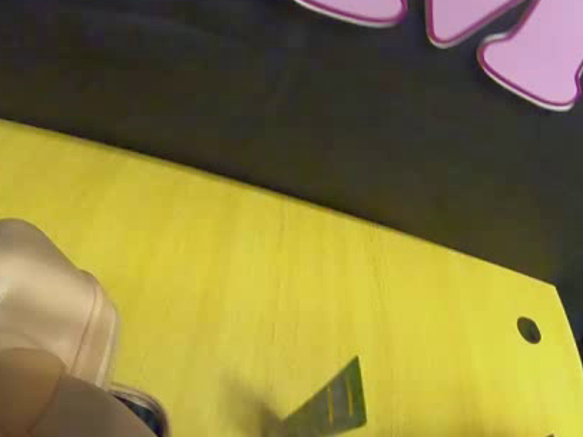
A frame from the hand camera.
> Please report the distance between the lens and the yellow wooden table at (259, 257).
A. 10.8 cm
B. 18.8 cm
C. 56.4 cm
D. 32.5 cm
C
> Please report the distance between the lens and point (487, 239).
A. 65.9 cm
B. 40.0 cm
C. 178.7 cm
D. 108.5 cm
A
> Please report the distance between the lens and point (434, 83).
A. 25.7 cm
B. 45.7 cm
B
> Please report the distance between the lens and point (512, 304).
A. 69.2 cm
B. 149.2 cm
A
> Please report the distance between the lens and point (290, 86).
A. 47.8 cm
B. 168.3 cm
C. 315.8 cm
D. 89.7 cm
A
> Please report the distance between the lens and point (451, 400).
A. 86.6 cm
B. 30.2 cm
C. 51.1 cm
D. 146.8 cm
C
